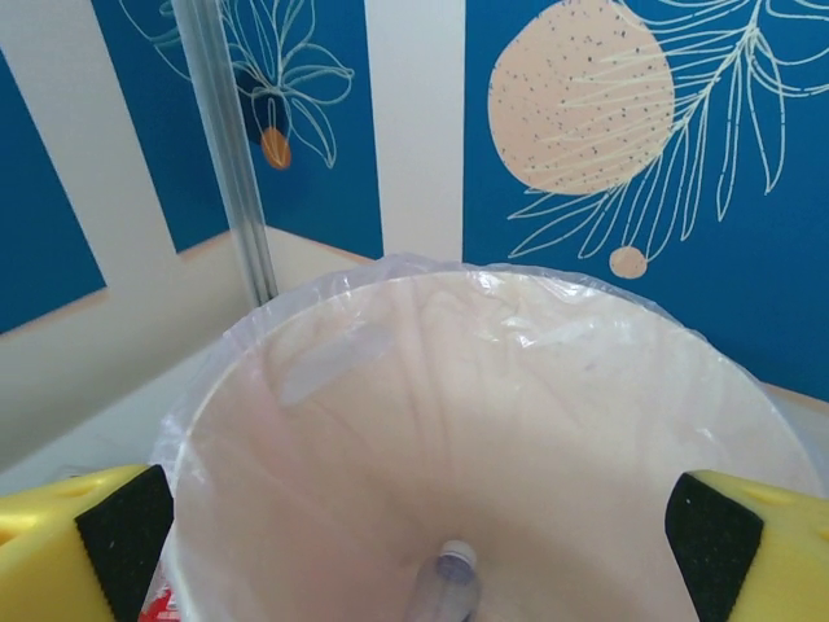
Question: How far do I shift left or right to line up with the white cap? Tell me briefly.
Answer: 3.6 centimetres right, approximately.

Question: Sideways distance, fingertips to the thin plastic liner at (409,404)? Tell me briefly.
Answer: 0.5 centimetres left.

Question: How far does the camera sit from the white cap? Tell me briefly.
Answer: Roughly 42.0 centimetres.

Question: Along the approach direction, how far is the thin plastic liner past the fingertips? Tell me briefly.
Answer: 22.8 centimetres forward.

